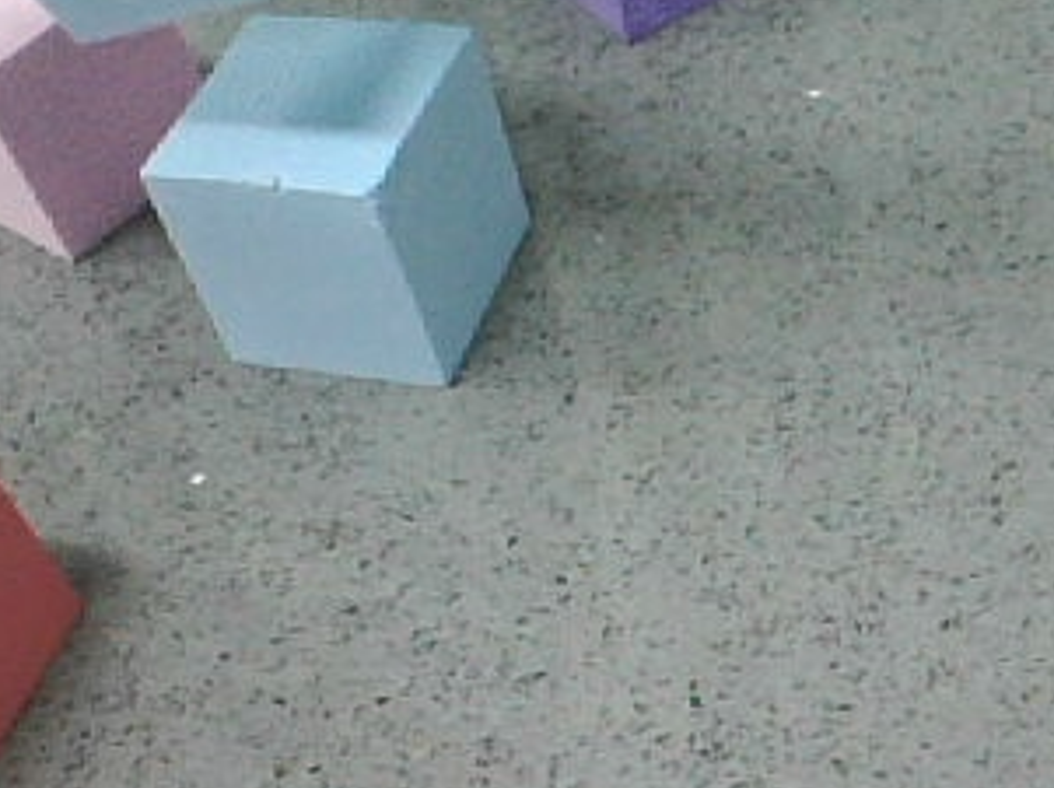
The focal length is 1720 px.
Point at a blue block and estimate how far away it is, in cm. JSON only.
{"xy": [334, 187], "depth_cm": 36.9}
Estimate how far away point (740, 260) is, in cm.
42.2
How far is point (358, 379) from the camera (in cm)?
41.8
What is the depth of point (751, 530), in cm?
36.8
